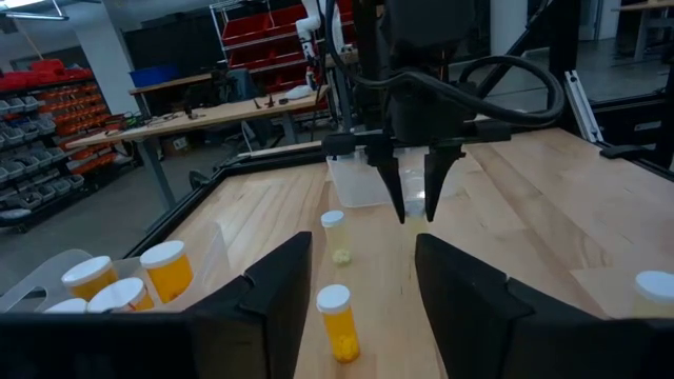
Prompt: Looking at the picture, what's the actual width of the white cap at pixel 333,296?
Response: approximately 25 mm

